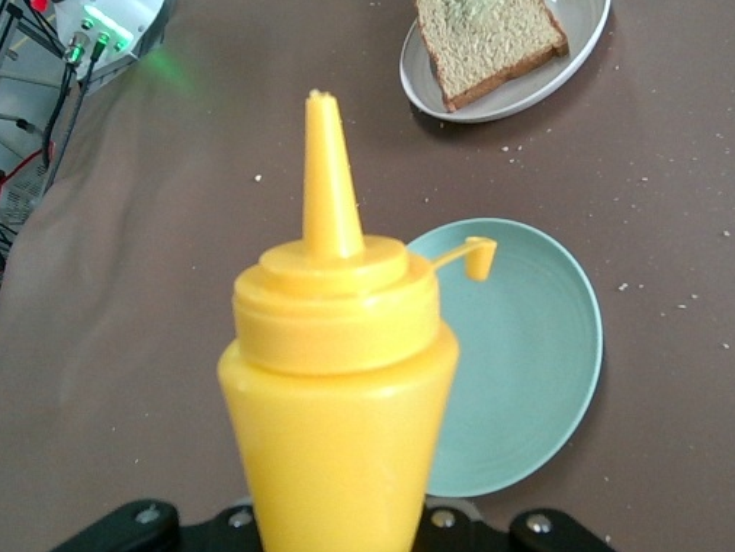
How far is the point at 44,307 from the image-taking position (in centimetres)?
79.8

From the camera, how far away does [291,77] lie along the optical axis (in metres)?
0.688

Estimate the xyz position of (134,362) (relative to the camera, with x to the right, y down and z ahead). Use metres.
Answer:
(-0.255, 0.095, 0.634)

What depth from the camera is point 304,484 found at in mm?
89

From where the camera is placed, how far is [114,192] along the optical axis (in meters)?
0.819

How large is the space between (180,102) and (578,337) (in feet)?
2.229

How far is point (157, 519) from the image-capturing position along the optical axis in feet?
0.343

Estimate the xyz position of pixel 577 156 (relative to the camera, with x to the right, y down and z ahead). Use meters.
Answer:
(0.163, -0.093, 0.424)

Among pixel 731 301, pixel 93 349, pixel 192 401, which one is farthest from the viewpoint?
pixel 93 349

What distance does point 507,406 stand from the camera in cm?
37.1

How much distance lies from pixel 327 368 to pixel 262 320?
1.2cm

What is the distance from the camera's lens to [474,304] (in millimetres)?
417

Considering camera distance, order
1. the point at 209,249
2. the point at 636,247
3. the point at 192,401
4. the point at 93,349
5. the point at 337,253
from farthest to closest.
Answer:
the point at 93,349 > the point at 209,249 > the point at 192,401 > the point at 636,247 > the point at 337,253

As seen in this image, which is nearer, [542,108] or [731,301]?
[731,301]

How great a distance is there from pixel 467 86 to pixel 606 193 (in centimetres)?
16.5

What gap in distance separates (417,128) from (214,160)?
0.962ft

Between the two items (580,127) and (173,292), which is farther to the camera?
(173,292)

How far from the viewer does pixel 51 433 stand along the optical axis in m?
0.668

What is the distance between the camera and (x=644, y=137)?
1.307ft

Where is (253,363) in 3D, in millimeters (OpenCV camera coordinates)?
(-18, 14, 89)

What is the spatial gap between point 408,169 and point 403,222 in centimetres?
5.7

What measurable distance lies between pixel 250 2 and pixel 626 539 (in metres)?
0.820

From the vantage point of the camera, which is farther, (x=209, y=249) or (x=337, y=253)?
(x=209, y=249)
